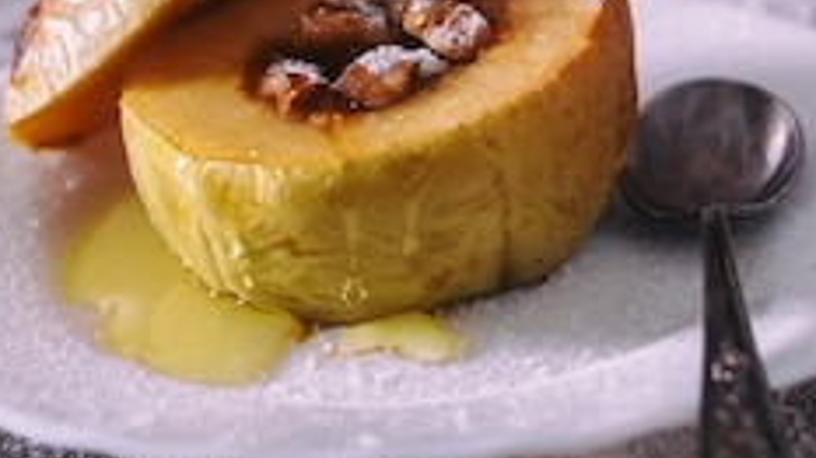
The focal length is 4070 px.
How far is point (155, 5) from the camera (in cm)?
61.2
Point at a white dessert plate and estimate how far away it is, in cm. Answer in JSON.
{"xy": [513, 361], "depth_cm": 60.0}
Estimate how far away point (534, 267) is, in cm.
61.9
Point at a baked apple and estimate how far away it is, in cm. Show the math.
Location: (386, 120)
Endpoints: (138, 190), (632, 54)
Apparent size = sqrt((632 - 138)^2 + (190 - 54)^2) = 512 px
Real size: about 7.7 cm
Depth = focal length * real size / apparent size = 4070 * 7.7 / 512 = 61.2 cm
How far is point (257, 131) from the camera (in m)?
0.60
